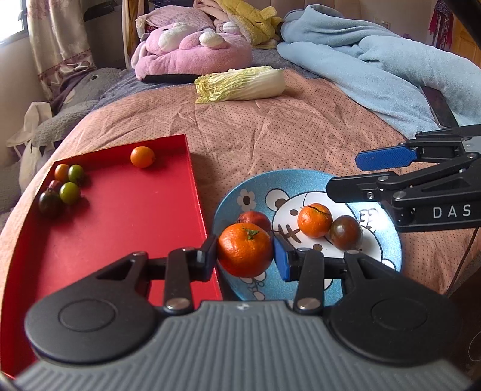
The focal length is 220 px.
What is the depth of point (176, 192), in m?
0.275
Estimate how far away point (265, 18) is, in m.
0.945
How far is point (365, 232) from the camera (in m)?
0.234
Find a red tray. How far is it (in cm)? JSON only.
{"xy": [120, 228], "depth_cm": 22.7}
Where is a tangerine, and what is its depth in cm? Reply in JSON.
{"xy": [245, 254], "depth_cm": 13.3}
